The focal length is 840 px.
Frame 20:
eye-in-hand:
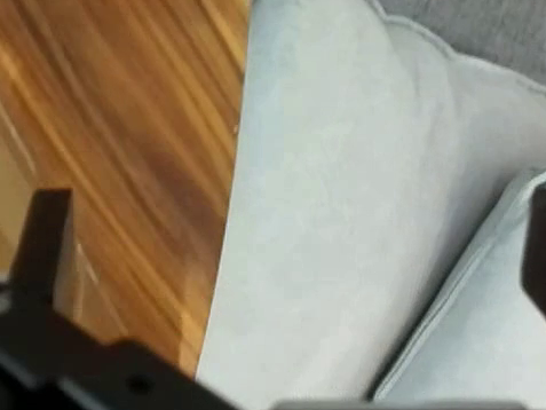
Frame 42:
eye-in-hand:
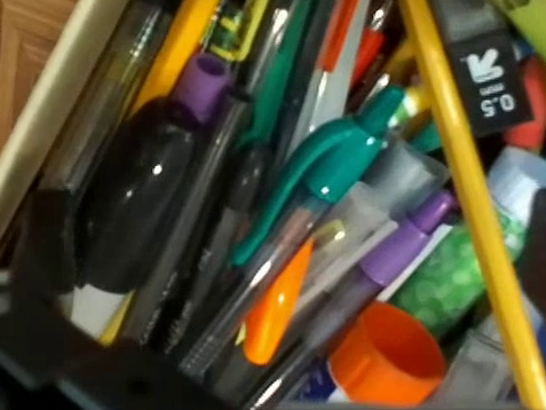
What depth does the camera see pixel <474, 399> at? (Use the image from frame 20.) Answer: Around 701 mm
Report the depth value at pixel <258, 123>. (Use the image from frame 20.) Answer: Around 620 mm
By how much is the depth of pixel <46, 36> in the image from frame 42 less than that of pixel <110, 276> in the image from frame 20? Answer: 103 mm
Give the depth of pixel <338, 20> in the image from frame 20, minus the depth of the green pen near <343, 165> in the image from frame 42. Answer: 452 mm
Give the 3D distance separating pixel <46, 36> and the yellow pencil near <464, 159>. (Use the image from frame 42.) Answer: Around 122 mm
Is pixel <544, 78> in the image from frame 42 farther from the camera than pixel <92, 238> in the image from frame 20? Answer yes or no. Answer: No
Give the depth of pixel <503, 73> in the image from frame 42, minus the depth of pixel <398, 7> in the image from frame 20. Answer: -618 mm
